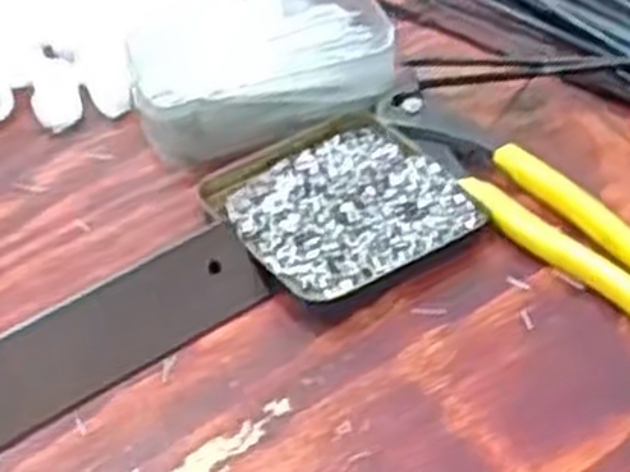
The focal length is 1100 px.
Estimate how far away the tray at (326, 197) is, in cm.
47.8
